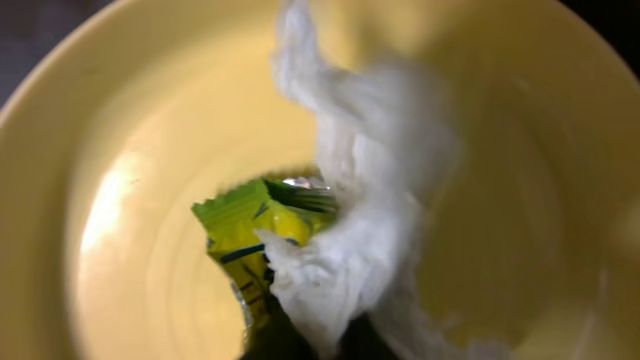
the spot at x=500, y=96 camera depth (centimetres): 9
3D distance between the spot at x=559, y=164 and the spot at x=43, y=196 (centimetres): 14
the spot at x=279, y=237 depth (from camera) (centimetres): 9
depth to the spot at x=559, y=164 (centimetres): 9
line length the spot at x=442, y=134 to the spot at x=500, y=96 (centimetres): 2
